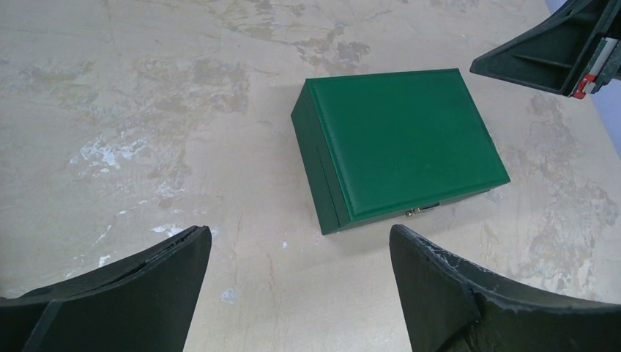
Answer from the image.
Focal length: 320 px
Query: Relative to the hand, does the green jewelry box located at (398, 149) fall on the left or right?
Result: Hmm, right.
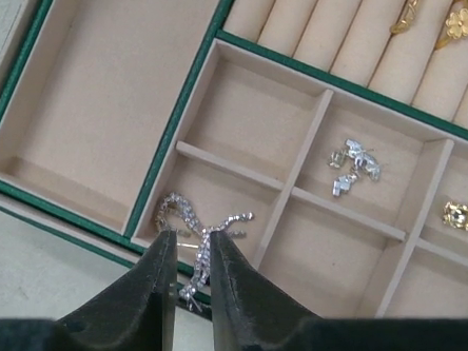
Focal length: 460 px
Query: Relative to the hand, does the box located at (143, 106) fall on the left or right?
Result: Hmm, left.
